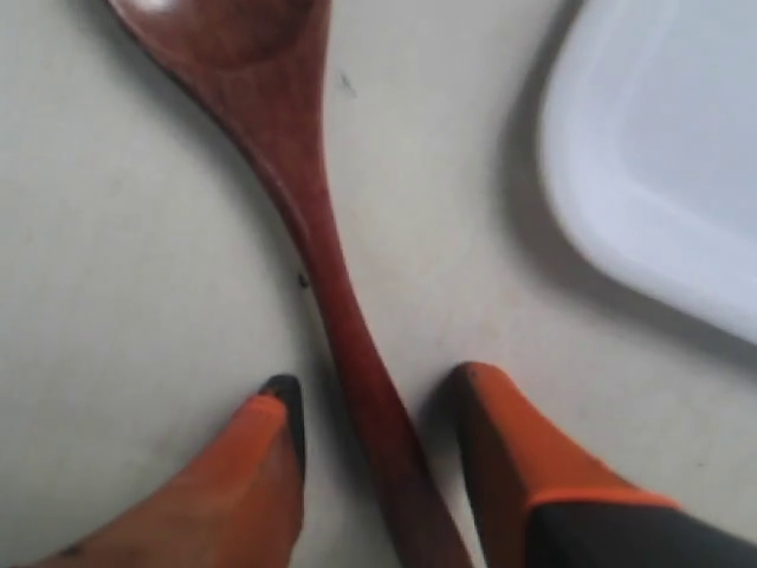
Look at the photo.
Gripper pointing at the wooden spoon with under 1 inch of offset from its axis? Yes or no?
no
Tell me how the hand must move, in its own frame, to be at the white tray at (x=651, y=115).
2.1 inches right, 2.4 inches up and 0.6 inches forward
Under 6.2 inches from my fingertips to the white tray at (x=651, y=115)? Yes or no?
yes
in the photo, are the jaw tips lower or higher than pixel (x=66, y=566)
higher
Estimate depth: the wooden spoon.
3.8 inches
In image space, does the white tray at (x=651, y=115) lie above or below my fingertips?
above
